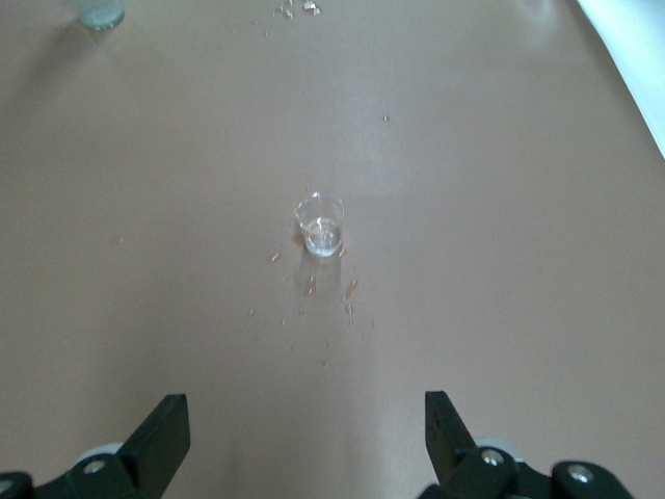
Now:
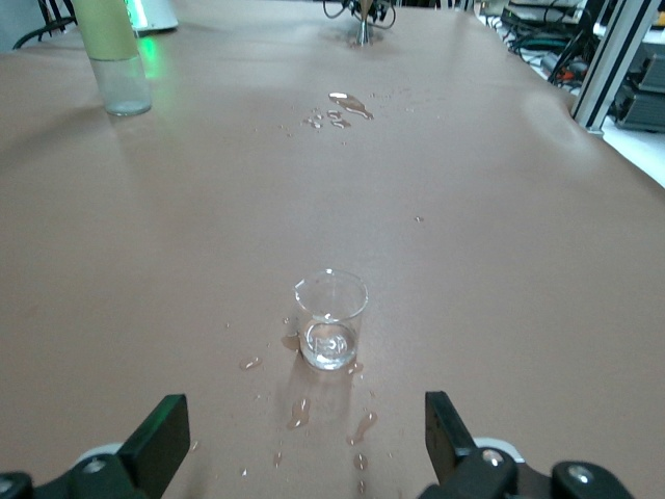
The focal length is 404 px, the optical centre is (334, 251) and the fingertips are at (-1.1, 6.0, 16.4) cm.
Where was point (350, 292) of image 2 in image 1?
[333, 208]
